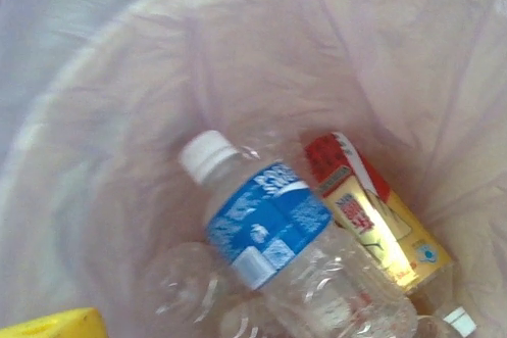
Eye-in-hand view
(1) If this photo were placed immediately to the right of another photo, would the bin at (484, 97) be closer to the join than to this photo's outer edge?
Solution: no
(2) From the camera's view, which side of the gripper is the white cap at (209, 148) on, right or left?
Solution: left
